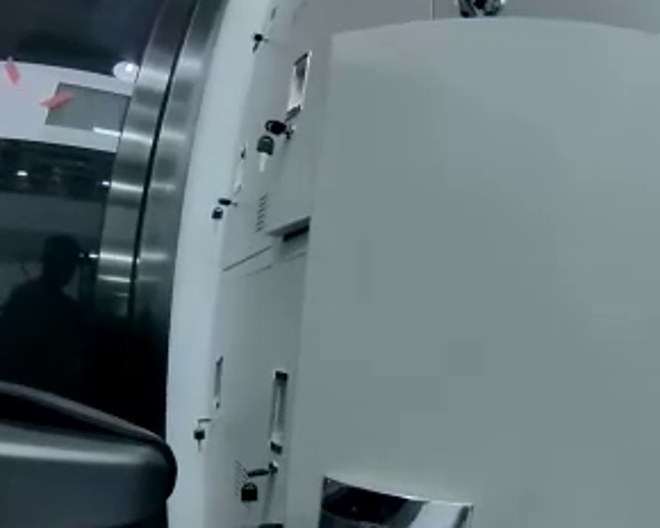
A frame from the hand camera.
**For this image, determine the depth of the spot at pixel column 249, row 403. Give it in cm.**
48.8cm

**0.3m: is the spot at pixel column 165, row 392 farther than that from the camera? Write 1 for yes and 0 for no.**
1

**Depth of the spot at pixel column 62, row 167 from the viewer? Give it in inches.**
31.3in

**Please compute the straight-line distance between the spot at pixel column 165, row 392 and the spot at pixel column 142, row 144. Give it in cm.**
65.2cm

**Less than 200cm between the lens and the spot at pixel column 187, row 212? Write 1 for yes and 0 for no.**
1

